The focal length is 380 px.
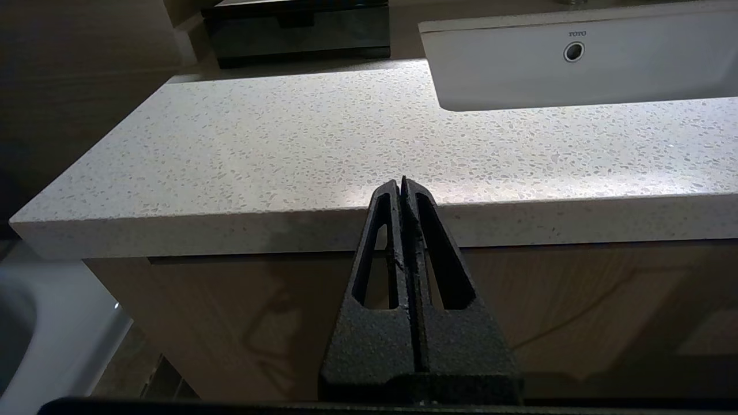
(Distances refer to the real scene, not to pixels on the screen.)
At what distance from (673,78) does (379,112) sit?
21.38 inches

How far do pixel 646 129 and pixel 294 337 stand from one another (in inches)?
13.57

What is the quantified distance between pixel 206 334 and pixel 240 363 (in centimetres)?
6.2

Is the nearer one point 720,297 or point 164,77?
point 720,297

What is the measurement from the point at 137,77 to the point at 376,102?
1.273 feet

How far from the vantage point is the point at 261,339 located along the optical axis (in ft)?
1.193

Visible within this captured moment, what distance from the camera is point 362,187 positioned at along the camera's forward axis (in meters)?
0.262

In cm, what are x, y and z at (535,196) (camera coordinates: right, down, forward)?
(10.7, -1.0, 23.7)

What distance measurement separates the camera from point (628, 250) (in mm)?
273

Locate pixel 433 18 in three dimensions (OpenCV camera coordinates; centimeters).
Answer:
(10.8, -31.6, 60.7)

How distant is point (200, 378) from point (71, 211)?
0.826 feet

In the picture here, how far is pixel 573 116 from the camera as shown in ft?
0.999

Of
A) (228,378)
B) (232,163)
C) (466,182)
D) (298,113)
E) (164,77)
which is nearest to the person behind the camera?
(466,182)

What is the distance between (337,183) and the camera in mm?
270

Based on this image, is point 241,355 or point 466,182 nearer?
point 466,182

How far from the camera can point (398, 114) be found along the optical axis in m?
0.338

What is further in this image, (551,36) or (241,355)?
(551,36)

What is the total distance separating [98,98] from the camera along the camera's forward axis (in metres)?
0.557

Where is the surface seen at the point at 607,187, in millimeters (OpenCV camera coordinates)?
(154, -16, 237)

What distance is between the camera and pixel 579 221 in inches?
9.55

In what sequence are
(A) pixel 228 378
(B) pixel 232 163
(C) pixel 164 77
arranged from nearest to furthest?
1. (B) pixel 232 163
2. (A) pixel 228 378
3. (C) pixel 164 77

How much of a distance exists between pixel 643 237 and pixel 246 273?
0.286 meters

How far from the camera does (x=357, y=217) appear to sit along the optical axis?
25.0 cm
